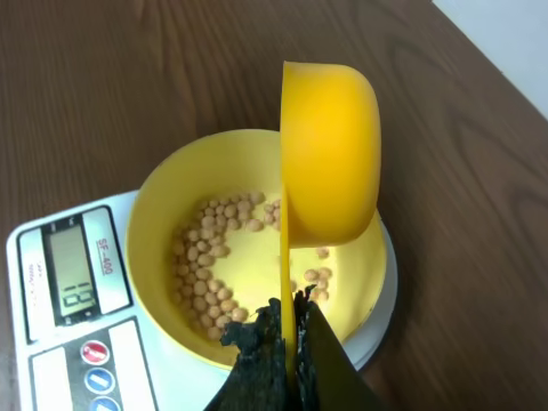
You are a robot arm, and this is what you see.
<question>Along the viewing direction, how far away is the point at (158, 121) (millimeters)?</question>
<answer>~299 mm</answer>
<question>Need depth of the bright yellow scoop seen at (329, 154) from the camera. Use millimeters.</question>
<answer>~108 mm</answer>
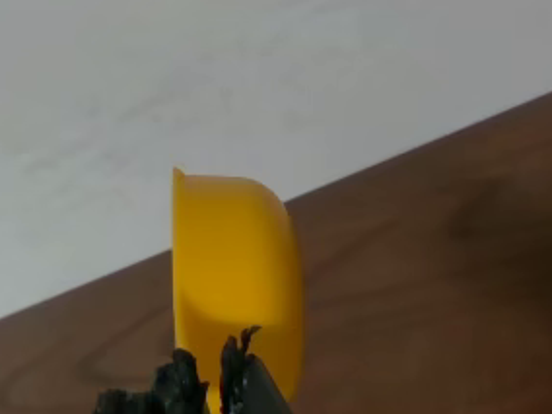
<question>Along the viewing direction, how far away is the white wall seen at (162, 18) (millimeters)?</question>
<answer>~437 mm</answer>
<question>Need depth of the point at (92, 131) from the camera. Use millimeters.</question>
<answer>~498 mm</answer>
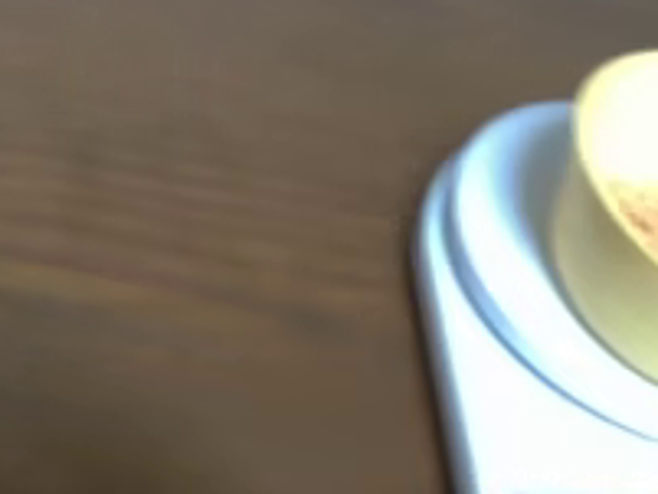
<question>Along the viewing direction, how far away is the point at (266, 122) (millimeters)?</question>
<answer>~397 mm</answer>
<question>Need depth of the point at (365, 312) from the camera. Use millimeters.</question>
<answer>~345 mm</answer>
